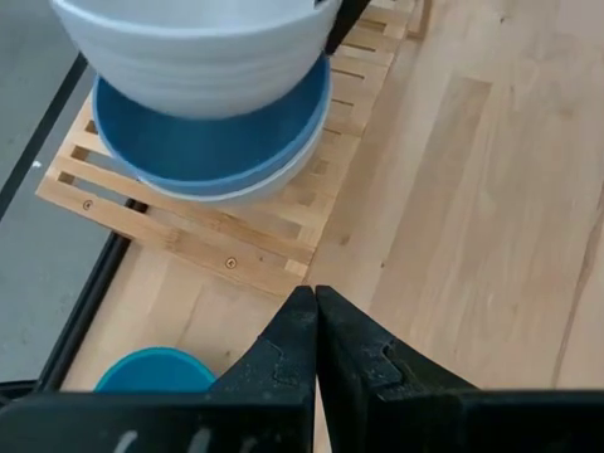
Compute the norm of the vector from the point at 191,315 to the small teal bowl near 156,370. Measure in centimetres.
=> I'd say 7.6 cm.
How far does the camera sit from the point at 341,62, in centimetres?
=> It's roughly 34.2 cm from the lens.
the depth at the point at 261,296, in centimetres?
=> Close to 46.7 cm.
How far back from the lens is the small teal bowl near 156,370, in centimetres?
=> The depth is 41.5 cm.
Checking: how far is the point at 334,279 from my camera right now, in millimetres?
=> Maybe 461 mm.
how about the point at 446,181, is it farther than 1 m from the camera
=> no
